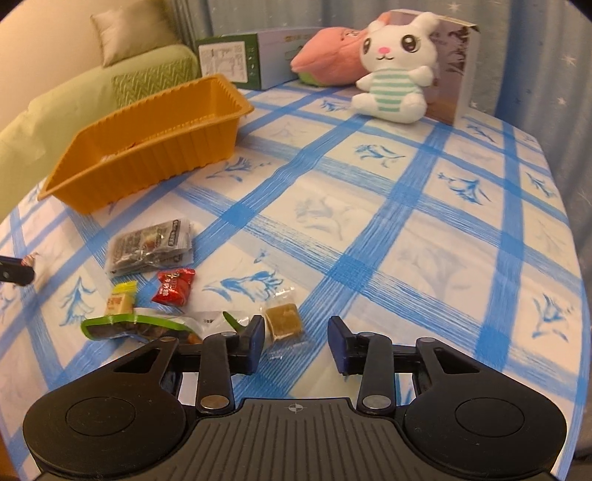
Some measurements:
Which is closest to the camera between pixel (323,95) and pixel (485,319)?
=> Pixel (485,319).
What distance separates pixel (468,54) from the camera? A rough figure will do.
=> About 28 centimetres.
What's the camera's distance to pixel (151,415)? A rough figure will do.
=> About 5 centimetres.
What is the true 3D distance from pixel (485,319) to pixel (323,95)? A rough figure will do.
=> About 46 centimetres.
